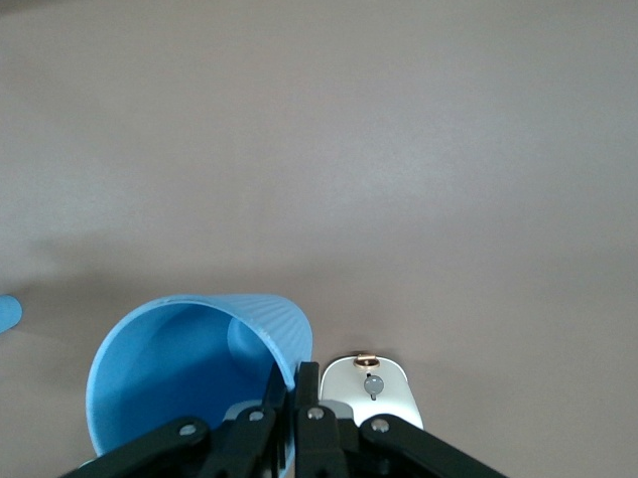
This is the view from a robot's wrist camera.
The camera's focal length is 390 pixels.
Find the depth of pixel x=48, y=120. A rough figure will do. I'd say 62 centimetres.
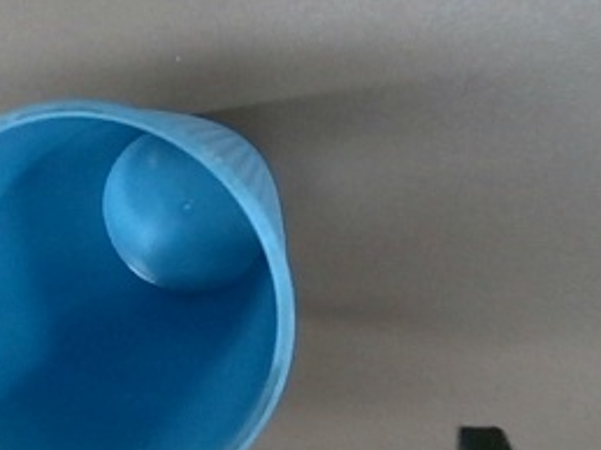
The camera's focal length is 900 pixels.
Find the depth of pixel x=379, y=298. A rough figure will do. I'd say 29 centimetres.
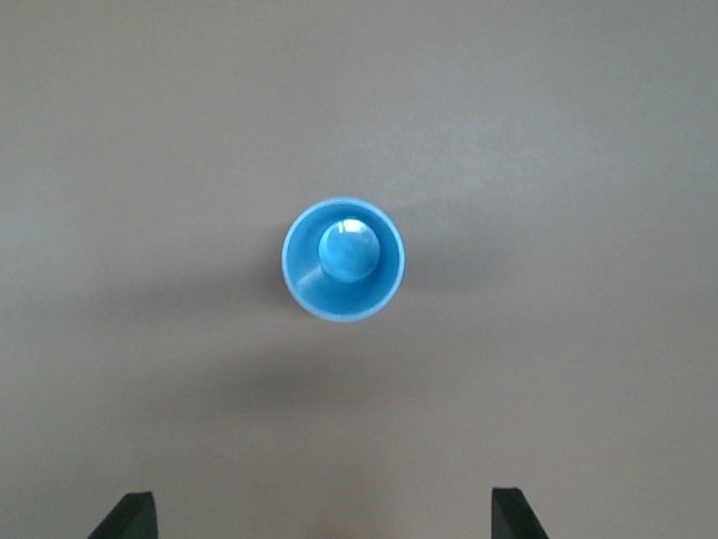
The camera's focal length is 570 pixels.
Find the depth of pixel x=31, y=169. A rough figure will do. I'd say 50 centimetres.
